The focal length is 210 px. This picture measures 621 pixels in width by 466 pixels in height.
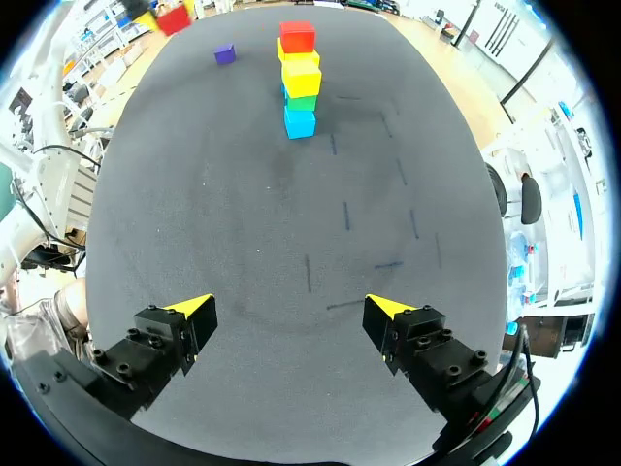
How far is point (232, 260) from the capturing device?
199 mm

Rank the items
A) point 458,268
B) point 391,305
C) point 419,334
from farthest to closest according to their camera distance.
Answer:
point 458,268 → point 391,305 → point 419,334

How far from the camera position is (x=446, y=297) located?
7.54 inches

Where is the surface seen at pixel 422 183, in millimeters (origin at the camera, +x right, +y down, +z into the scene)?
(156, -54, 221)

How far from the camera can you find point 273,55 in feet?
0.890

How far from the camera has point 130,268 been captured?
193mm

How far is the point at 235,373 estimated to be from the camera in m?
0.173

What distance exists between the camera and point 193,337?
7.3 cm

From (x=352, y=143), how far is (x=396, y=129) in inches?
3.01

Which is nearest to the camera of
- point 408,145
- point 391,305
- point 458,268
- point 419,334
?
point 419,334

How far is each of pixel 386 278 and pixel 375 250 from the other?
3.2cm

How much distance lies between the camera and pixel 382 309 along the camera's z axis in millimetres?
84

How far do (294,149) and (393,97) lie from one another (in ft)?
0.642

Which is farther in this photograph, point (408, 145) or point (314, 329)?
point (408, 145)

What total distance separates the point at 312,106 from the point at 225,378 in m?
0.313

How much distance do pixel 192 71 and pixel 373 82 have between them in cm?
32.8

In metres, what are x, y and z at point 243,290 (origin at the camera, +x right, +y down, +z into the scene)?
(-0.055, 0.064, 0.193)

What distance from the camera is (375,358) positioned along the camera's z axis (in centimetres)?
17.8

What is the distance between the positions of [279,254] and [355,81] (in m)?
0.287

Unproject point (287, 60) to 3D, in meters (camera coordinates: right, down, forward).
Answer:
(-0.010, -0.161, 0.151)

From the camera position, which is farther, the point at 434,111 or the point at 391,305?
the point at 434,111

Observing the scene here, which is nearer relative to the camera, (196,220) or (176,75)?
(196,220)

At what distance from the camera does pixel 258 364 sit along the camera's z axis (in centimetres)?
17.6
